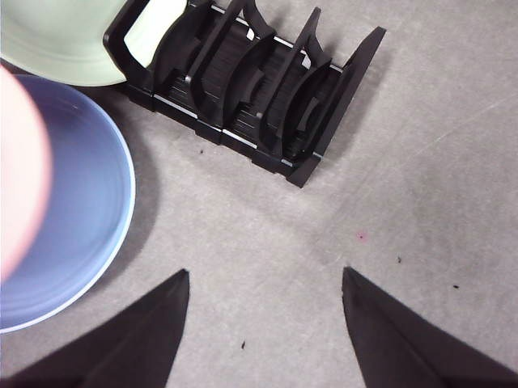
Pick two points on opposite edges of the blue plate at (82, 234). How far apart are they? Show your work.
True size ≈ 16.3 cm
Edges: (62, 309), (79, 92)
Size in pixels = sqrt((79 - 62)^2 + (309 - 92)^2) = 218 px
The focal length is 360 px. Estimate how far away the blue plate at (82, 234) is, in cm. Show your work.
Depth = focal length * true size / size in pixels = 360 * 16.3 / 218 = 26.9 cm
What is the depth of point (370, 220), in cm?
32.1
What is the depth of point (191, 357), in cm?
28.3
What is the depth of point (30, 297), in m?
0.269
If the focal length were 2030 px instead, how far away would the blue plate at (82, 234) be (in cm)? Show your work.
Depth = focal length * true size / size in pixels = 2030 * 16.3 / 218 = 151.8 cm
